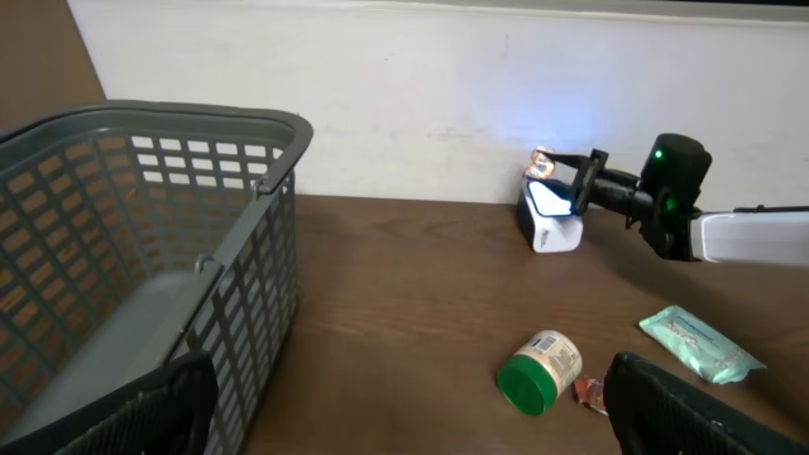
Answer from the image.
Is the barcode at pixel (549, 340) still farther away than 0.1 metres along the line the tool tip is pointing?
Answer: Yes
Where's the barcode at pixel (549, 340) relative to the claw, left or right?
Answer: right
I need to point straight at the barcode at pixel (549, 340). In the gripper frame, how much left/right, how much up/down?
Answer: Right: 0.170 metres, then down: 0.263 metres
